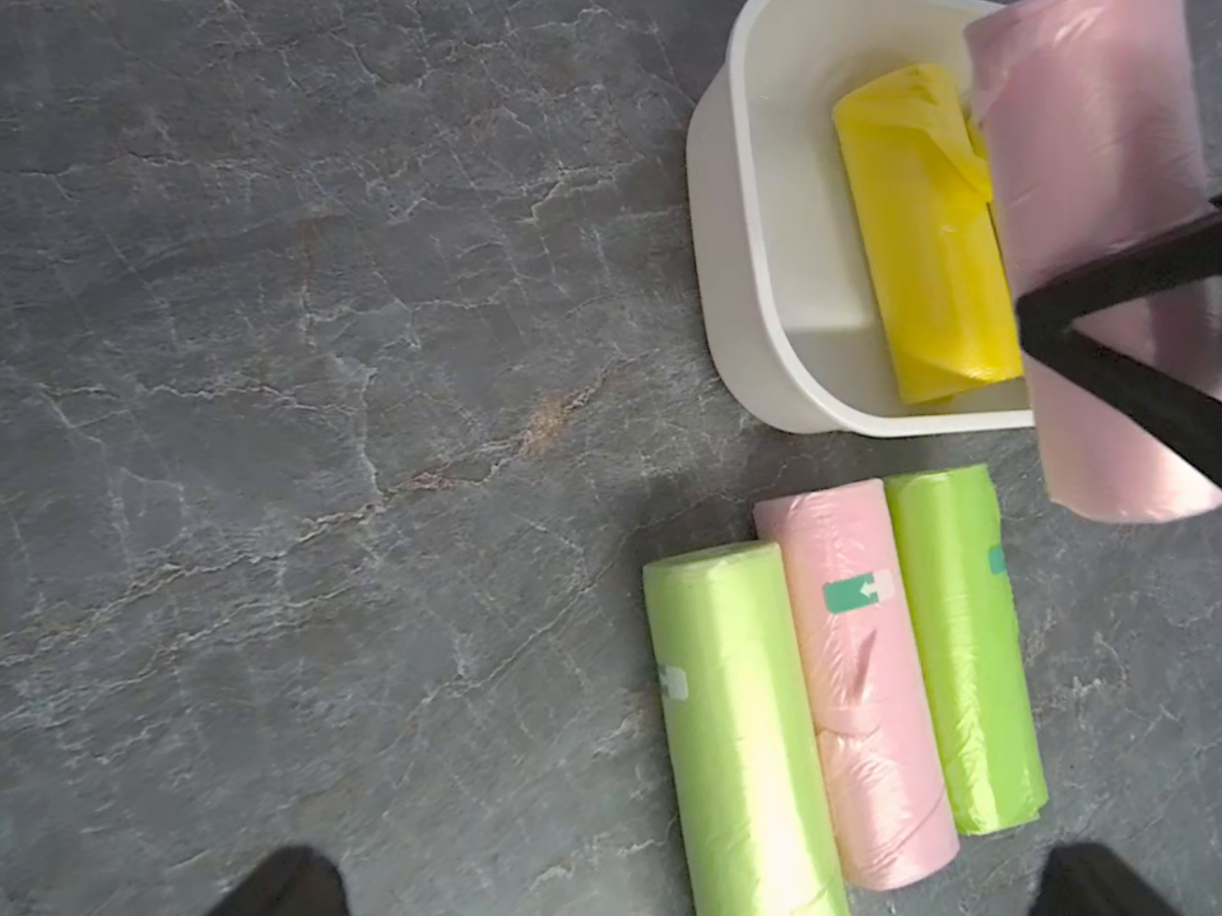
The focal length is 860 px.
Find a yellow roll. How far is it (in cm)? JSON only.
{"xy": [914, 158], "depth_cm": 35.2}
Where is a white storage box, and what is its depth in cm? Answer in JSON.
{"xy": [830, 31], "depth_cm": 34.5}
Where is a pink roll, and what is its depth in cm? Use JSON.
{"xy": [897, 838], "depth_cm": 29.3}
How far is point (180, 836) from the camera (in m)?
0.244
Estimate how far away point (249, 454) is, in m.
0.268
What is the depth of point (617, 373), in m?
0.326
